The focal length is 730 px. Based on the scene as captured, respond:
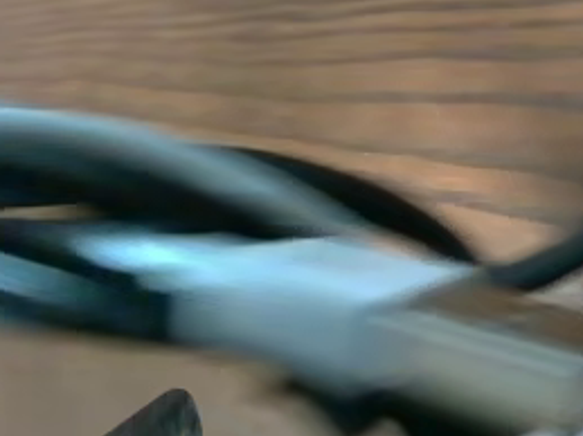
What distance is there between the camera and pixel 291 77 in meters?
0.24

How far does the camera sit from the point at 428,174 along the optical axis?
0.21 metres

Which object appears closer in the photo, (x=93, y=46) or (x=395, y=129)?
(x=395, y=129)

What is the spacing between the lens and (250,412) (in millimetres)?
268

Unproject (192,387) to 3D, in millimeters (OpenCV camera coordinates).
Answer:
(-36, 64, 292)

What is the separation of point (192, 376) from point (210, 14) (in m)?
0.14

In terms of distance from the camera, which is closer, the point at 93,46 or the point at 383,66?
the point at 383,66

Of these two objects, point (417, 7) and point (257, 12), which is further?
point (257, 12)

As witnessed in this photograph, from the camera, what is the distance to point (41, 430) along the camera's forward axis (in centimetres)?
38.1

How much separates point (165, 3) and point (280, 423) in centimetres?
16.4

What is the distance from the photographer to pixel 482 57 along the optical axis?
0.19m

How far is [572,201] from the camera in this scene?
17.4 centimetres

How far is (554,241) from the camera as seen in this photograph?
178mm

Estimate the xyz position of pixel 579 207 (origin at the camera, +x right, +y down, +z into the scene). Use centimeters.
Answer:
(7.1, -0.2, 17.3)

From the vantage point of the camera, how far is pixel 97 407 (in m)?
0.34

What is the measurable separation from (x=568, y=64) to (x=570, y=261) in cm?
5.0

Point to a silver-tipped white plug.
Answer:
[392, 315]

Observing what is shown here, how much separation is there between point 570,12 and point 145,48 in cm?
18.3
